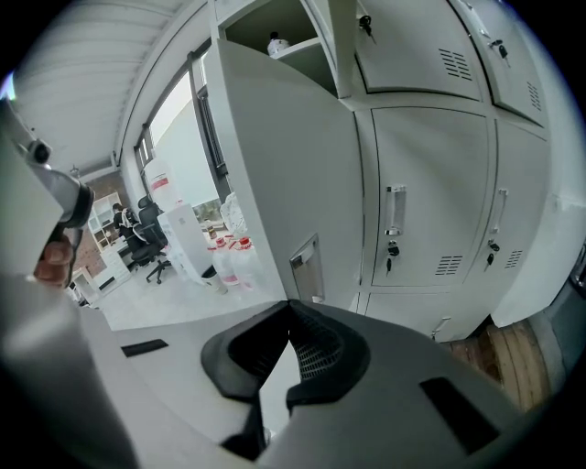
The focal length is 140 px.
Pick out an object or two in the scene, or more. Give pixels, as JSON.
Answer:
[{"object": "shut locker doors", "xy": [428, 183]}, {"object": "open door", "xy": [293, 174]}]

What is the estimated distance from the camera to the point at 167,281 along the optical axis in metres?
1.482

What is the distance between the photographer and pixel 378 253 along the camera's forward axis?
0.974 feet

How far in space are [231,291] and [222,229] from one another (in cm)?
78.3

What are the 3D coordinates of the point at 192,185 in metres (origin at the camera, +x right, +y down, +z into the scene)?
(-1.291, -0.624, 1.561)

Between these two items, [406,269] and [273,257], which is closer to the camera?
[273,257]

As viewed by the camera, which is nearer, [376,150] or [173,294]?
[376,150]

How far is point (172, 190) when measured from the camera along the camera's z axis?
3.388 ft

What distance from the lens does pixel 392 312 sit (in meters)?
0.356

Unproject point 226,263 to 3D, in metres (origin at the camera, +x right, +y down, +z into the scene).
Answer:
(-0.452, 0.218, 0.920)

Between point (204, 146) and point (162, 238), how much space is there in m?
1.504

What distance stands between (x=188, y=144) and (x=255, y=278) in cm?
173.1

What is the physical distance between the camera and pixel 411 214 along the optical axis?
0.228 metres

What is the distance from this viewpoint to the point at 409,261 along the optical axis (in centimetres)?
27.0

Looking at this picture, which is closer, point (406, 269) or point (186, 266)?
point (406, 269)

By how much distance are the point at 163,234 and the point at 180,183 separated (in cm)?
79.6

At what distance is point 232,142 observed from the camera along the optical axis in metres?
0.076

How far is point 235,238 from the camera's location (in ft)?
3.493
